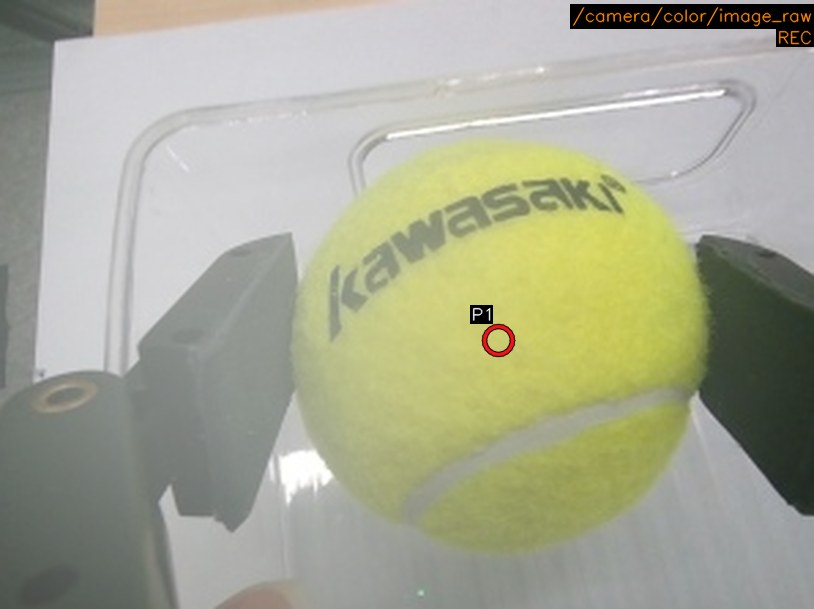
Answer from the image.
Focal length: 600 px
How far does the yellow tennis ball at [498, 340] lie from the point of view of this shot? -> 2.5 in
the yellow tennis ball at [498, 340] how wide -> 2.0 in
